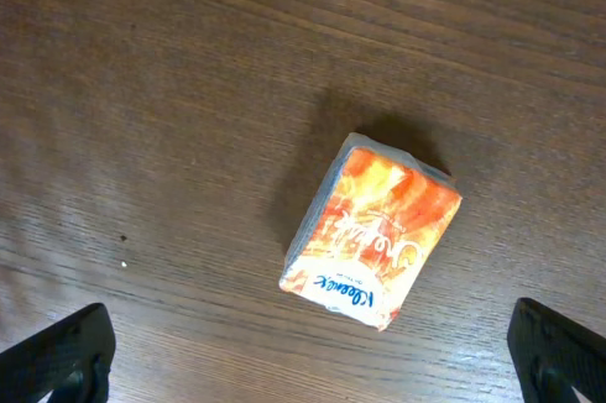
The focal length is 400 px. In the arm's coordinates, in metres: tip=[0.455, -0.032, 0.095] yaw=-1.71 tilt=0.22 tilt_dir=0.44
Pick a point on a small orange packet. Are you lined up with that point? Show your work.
Small orange packet: pixel (382, 209)
Going straight down, the gripper lands at: (333, 213)
Offset right in the picture ≈ 0.021 m
Offset up in the picture ≈ 0.002 m
Picture right, in the arm's axes = (cos(yaw), sin(yaw)) = (cos(-1.71), sin(-1.71)) = (-0.139, -0.990)
Picture up, in the arm's axes = (-sin(yaw), cos(yaw)) = (0.990, -0.139)
Move = offset right × picture right + offset up × picture up = 0.021 × (-0.139, -0.990) + 0.002 × (0.990, -0.139) = (-0.001, -0.021) m
Target = tip + move = (0.455, -0.032) + (-0.001, -0.021) = (0.454, -0.053) m
Length of the move = √((-0.001)² + (-0.021)²) = 0.021 m
Lined up (within 0.02 m)? 0.021 ≥ 0.02, so no
